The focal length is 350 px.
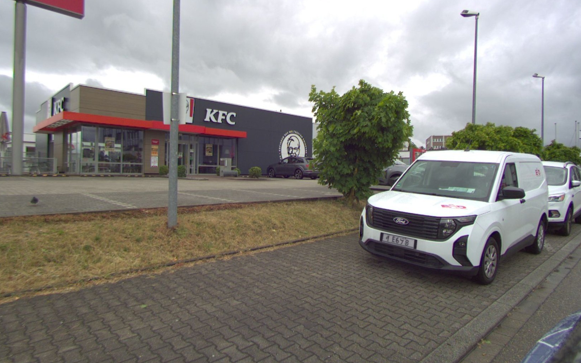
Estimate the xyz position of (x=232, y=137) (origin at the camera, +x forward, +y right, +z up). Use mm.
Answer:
(29382, -4883, 3520)

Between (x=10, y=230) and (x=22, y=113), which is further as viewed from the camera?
(x=22, y=113)

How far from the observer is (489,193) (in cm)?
508

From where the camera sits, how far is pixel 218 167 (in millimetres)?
25768

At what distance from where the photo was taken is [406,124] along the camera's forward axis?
8180 mm

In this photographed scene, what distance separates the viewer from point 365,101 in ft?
26.5

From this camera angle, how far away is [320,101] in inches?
355

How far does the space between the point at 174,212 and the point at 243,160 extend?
75.5 ft

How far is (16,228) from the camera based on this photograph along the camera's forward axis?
443 centimetres

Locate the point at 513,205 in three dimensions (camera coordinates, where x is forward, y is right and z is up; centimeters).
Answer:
(535, 320, -32)

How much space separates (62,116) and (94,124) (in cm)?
231

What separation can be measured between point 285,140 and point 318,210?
24.5m

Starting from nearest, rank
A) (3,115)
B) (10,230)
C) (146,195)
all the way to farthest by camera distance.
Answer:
(10,230) → (146,195) → (3,115)

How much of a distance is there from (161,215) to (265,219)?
6.59 ft

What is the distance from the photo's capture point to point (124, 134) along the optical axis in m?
22.2

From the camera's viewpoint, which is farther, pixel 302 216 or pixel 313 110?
pixel 313 110

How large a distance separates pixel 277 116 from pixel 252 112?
2946mm

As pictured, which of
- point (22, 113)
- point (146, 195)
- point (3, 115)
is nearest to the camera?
point (146, 195)

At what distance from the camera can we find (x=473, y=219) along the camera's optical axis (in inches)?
185

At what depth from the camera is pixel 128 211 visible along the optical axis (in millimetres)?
5688

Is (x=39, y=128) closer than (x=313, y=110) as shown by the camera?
No

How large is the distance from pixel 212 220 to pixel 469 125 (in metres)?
11.6

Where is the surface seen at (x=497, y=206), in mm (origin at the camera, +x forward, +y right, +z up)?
(4975, 2776, -318)
